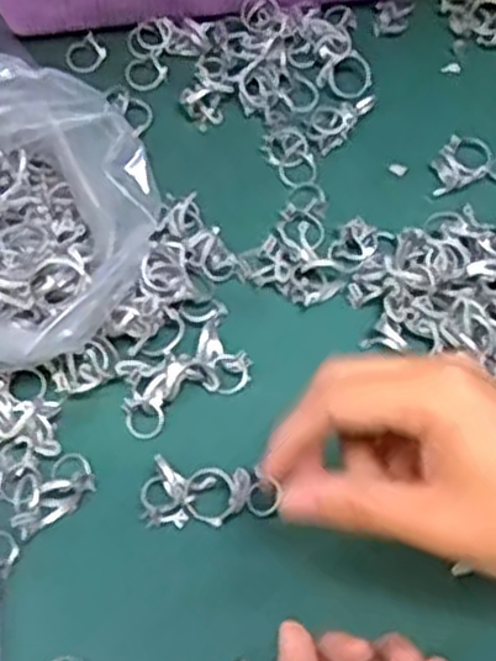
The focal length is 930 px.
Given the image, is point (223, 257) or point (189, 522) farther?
point (223, 257)

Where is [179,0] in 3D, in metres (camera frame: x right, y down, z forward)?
(-0.042, -0.202, 0.569)

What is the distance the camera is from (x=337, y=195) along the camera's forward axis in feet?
1.632

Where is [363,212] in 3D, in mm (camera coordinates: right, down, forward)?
(61, -62, 491)

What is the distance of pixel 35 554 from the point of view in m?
0.392

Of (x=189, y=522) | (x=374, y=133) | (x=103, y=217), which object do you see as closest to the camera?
(x=189, y=522)

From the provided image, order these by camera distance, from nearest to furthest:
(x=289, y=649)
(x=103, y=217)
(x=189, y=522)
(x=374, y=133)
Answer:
(x=289, y=649) → (x=189, y=522) → (x=103, y=217) → (x=374, y=133)

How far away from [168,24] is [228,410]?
10.32 inches

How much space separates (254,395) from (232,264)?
7.4cm

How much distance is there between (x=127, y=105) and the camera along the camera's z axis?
1.751 ft

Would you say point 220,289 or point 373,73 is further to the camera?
point 373,73

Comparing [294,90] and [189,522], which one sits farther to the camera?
[294,90]

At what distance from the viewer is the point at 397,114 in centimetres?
53.1

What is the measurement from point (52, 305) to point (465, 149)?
24.6 centimetres

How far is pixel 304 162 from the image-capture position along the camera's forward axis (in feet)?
1.684

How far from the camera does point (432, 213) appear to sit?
493mm

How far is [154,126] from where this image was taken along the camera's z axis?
1.745 feet

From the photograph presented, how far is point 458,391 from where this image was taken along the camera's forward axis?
29.0 cm

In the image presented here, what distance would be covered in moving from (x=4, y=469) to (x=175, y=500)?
76mm

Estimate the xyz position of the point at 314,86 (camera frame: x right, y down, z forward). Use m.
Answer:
(0.038, -0.142, 0.544)

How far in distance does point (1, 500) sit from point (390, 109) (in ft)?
1.001

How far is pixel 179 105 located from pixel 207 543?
0.855ft

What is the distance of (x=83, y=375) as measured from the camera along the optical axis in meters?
0.430
